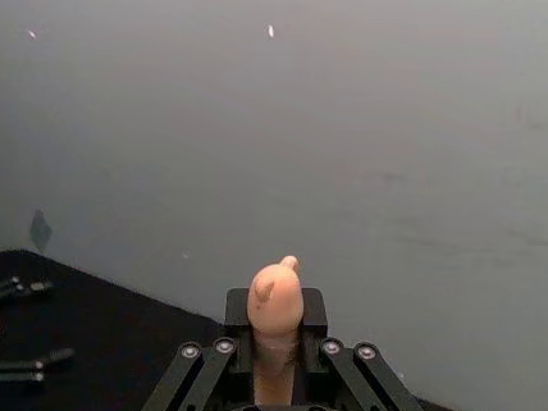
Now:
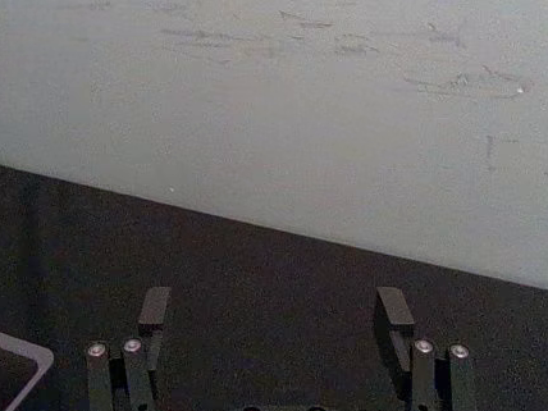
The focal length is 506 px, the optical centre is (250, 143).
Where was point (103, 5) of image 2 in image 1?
[343, 213]
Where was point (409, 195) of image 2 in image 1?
out of view
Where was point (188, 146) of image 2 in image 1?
[417, 337]
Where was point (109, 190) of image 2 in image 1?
hidden
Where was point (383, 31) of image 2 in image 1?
out of view
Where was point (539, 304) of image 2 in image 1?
out of view
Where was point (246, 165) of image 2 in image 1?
[475, 362]
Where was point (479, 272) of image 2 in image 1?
out of view
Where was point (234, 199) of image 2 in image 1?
[463, 392]
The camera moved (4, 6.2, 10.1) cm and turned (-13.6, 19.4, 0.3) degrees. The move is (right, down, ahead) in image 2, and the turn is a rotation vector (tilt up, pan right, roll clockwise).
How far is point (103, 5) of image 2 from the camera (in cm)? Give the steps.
In image 1: (343, 213)
Lens distortion: small
Corrected for the turn = (343, 213) rotated by (13.6, -19.4, -0.3) degrees = (169, 91)
Parallax in y = 91 - 5 = 86 px
Pixels from centre = 91 - 143 = -52 px
Depth = (focal length * move down - pixels from centre * move ahead) / parallax = (506 * 6.2 - (-52) * 10.1) / 86 = (3137.2 - (-525.2)) / 86 = 3662.4 / 86 = 42.6 cm
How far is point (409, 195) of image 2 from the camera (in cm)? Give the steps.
In image 1: out of view, so can't triangulate
Depth by eye ≈ 40.3 cm
